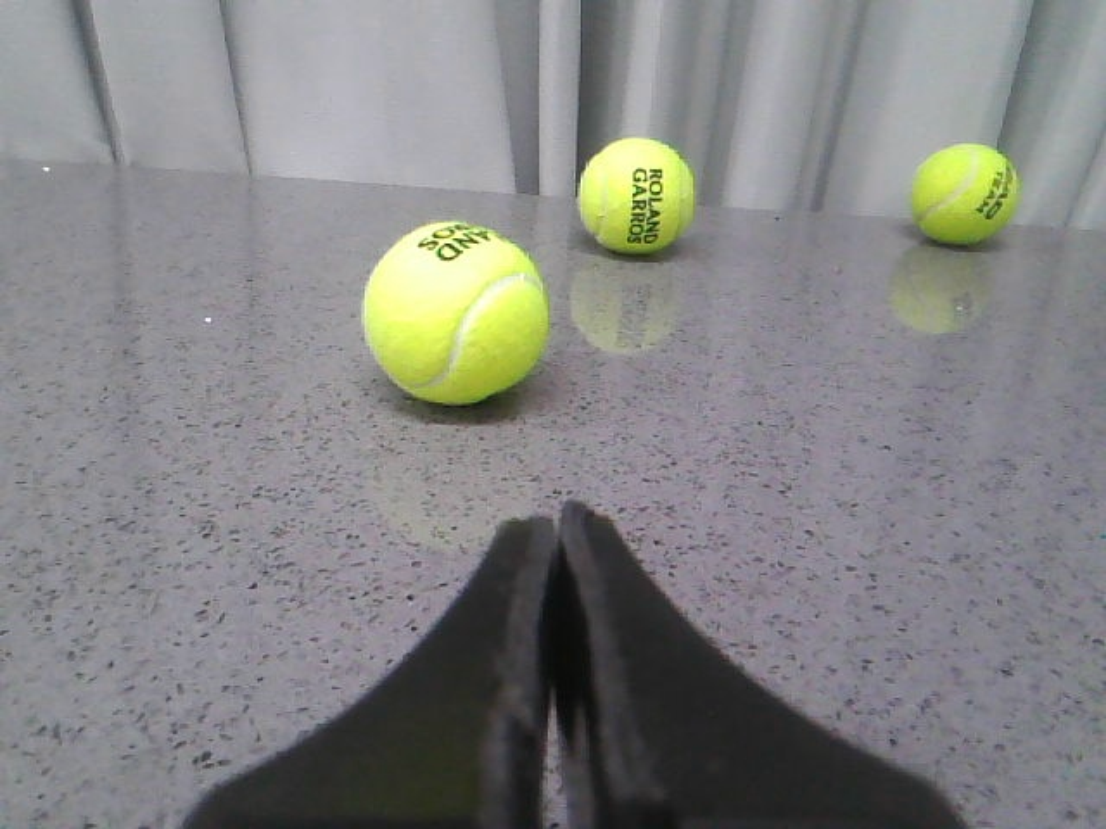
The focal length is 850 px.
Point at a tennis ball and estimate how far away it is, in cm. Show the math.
Location: (455, 310)
Edges: (372, 353), (536, 271)
Apparent size = sqrt((536 - 372)**2 + (353 - 271)**2) = 183 px
Real size ~ 6.6 cm
Distance from the camera = focal length * real size / apparent size = 850 * 6.6 / 183 = 30.7 cm
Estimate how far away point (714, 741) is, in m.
0.066
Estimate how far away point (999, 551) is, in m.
0.262
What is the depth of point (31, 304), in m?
0.392
